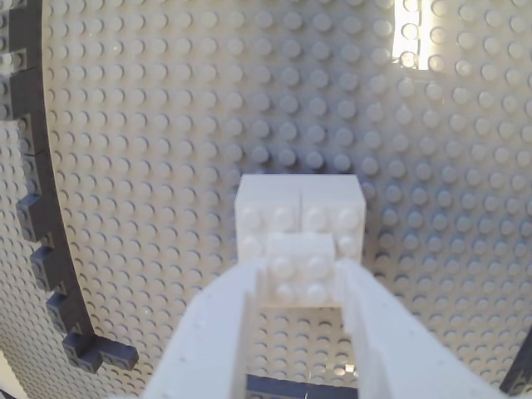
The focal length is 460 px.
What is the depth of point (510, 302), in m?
0.144
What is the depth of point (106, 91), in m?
0.140
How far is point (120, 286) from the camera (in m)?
0.175
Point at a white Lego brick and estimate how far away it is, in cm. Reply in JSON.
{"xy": [300, 276], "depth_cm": 11.3}
